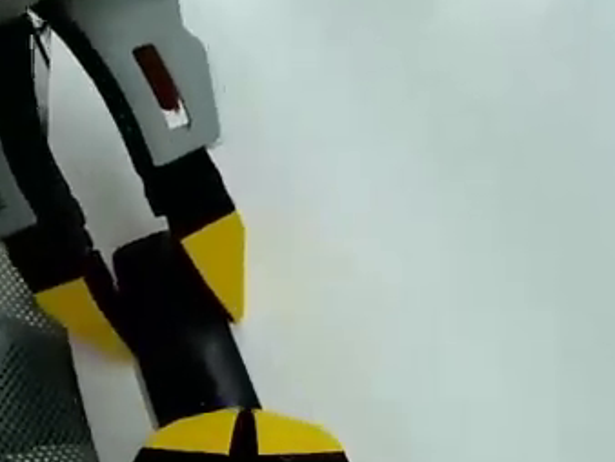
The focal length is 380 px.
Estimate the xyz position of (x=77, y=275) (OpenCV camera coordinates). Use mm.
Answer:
(-74, 15, 108)

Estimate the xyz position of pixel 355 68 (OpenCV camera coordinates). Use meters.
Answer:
(0.032, -0.097, 0.217)

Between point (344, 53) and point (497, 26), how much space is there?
147 millimetres

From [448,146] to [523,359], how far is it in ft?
0.37

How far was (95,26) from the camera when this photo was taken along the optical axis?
0.257ft

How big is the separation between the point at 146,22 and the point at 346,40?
0.17 m

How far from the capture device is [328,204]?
0.17 m

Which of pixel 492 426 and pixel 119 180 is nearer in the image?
pixel 492 426

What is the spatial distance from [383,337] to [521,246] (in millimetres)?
83

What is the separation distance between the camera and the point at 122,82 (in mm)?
89

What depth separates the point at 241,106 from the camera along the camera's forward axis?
0.20 m

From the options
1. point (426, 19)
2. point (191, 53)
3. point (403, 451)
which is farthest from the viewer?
point (426, 19)

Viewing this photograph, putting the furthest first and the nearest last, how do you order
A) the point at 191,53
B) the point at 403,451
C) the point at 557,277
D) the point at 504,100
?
the point at 504,100 > the point at 557,277 > the point at 403,451 > the point at 191,53

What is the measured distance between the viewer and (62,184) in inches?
4.35

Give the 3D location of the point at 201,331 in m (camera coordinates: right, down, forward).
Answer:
(-0.038, 0.037, 0.134)

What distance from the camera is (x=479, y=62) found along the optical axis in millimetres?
227

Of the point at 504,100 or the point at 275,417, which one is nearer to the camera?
the point at 275,417

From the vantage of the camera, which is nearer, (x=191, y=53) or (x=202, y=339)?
(x=191, y=53)

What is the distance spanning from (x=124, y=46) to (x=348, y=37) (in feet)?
0.60

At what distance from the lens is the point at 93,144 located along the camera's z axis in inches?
7.41

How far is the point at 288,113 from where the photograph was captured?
19.8 cm

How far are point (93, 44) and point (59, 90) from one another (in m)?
0.18

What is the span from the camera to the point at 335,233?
0.547ft
